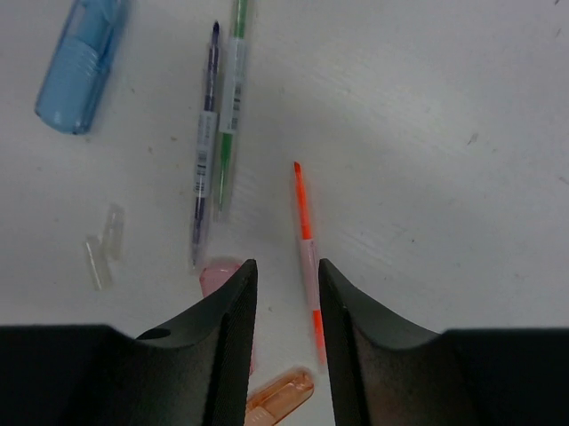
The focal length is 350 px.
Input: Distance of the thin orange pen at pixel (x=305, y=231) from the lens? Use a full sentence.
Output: The depth of the thin orange pen at pixel (x=305, y=231) is 21.1cm.
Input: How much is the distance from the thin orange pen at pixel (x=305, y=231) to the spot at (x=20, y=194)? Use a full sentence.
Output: The distance from the thin orange pen at pixel (x=305, y=231) to the spot at (x=20, y=194) is 17.5cm.
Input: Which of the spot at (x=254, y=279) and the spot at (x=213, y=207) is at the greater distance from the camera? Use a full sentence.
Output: Depth comparison of the spot at (x=254, y=279) and the spot at (x=213, y=207): the farther is the spot at (x=213, y=207).
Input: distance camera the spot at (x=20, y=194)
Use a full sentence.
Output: The distance between the camera and the spot at (x=20, y=194) comes out to 21.1cm.
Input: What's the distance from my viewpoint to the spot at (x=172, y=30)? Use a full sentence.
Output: Looking through the camera, the spot at (x=172, y=30) is about 18.3cm away.
